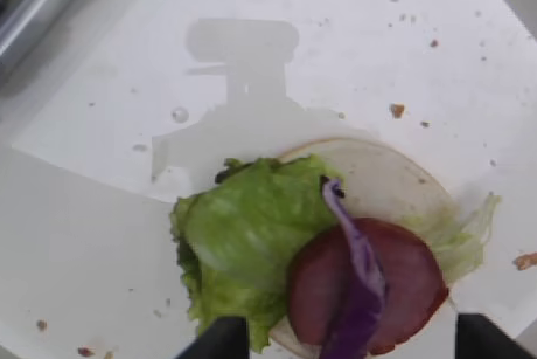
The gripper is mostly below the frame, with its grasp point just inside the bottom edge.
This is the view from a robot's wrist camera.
<question>Give me the fingertip distance to the purple cabbage strip at pixel (343, 351). Report lengths in millimeters.</question>
<answer>89 mm</answer>
<question>Whether the reddish-brown meat patty at pixel (320, 268) is to the gripper's right. Answer yes or no.</question>
<answer>No</answer>
<question>What's the depth of the reddish-brown meat patty at pixel (320, 268) in this frame? Report lengths in millimeters.</question>
<answer>196 mm</answer>
